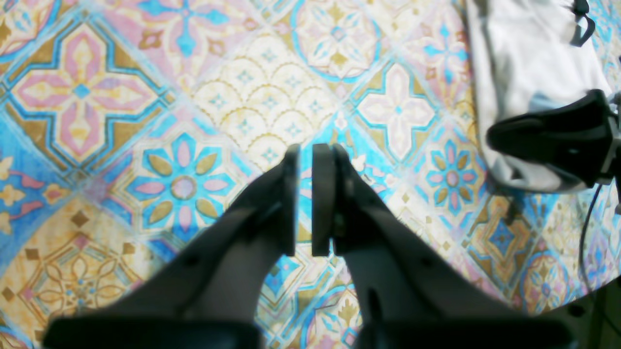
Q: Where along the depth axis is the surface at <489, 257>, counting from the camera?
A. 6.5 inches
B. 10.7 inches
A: B
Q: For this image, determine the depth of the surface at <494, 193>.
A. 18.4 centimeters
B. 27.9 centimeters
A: B
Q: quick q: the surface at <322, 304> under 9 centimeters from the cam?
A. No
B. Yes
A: A
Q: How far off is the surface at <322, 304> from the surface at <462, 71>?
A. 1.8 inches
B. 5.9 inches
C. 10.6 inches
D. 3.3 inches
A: C
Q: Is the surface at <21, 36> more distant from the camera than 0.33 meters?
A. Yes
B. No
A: B
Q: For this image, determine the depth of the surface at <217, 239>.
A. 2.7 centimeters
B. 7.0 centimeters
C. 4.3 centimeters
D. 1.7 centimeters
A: B
